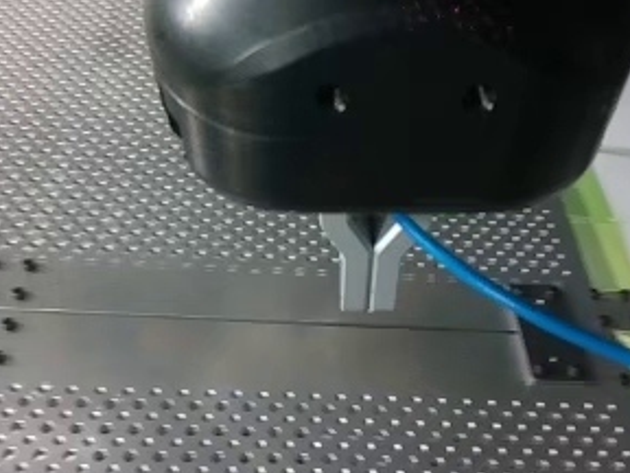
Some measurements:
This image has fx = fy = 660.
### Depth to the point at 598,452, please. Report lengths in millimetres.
502 mm.

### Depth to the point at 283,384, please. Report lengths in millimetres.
510 mm.

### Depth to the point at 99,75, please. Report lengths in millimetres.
749 mm.

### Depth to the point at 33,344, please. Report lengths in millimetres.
510 mm.

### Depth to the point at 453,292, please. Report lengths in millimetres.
593 mm.

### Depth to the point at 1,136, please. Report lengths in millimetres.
665 mm.

